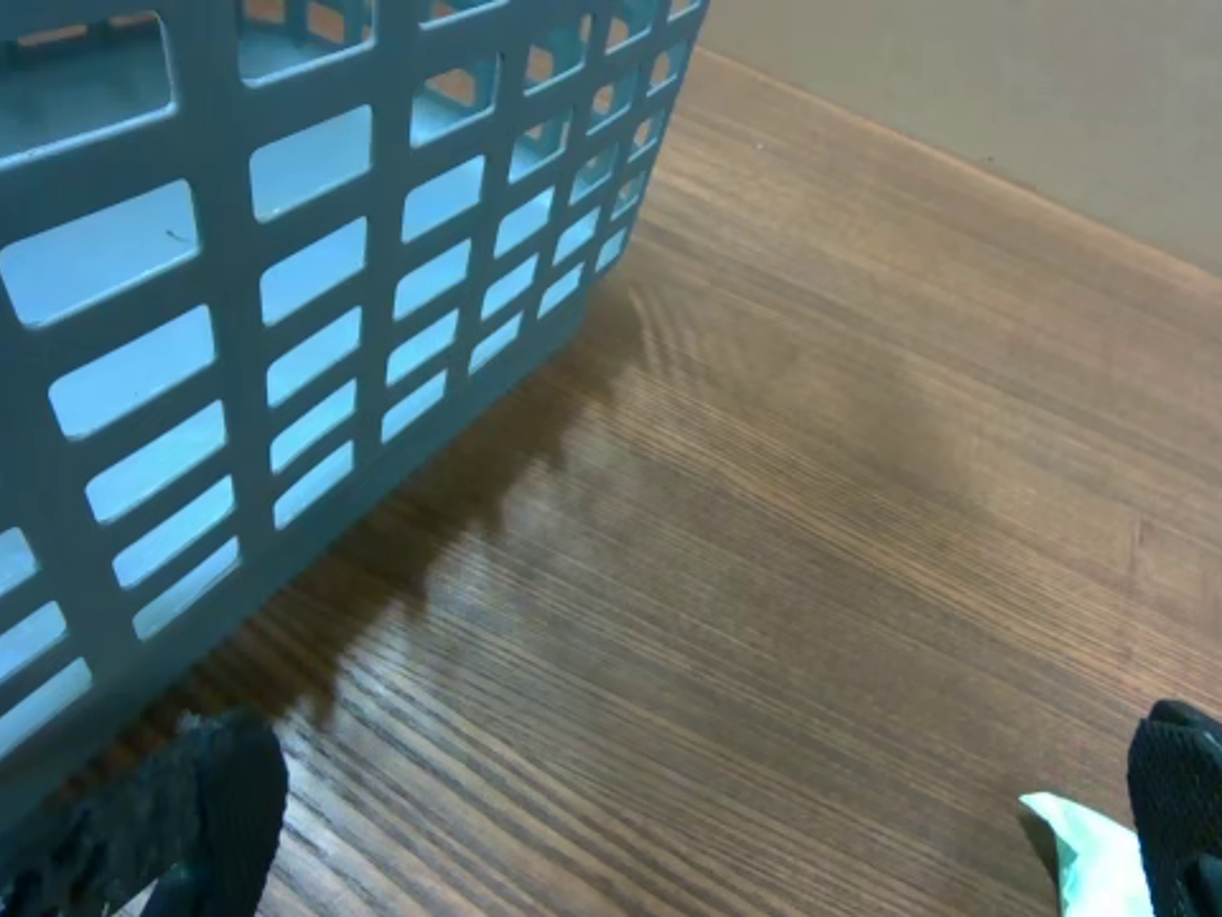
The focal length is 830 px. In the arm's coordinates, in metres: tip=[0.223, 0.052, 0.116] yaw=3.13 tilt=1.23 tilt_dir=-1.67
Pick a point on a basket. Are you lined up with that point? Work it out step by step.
Basket: pixel (164, 141)
Spot straight below the gripper: below the picture
Error right in the picture ≈ -0.081 m
Error up in the picture ≈ 0.063 m
Picture right, in the arm's axes = (cos(yaw), sin(yaw)) = (cos(3.13), sin(3.13)) = (-1.000, 0.012)
Picture up, in the arm's axes = (-sin(yaw), cos(yaw)) = (-0.012, -1.000)
Move = error right · picture right + error up · picture up = -0.081 · (-1.000, 0.012) + 0.063 · (-0.012, -1.000) = (0.080, -0.064) m
New position = tip + move = (0.223, 0.052) + (0.080, -0.064) = (0.303, -0.012) m
Length of the move = √(0.080² + (-0.064)²) = 0.102 m
Lined up (within 0.02 m)? 0.102 ≥ 0.02, so no
